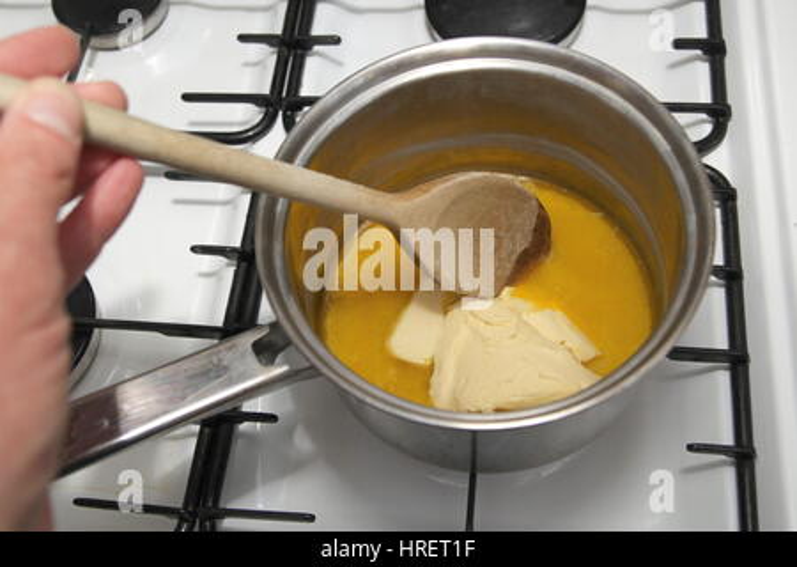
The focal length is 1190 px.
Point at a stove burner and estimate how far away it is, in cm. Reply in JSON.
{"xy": [82, 337], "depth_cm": 49.3}
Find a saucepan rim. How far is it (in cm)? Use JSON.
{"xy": [475, 59], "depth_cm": 48.4}
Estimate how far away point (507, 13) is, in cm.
55.5
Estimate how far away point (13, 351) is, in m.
0.355
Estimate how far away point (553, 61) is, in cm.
47.6
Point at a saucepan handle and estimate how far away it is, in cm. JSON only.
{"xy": [177, 394], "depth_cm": 41.8}
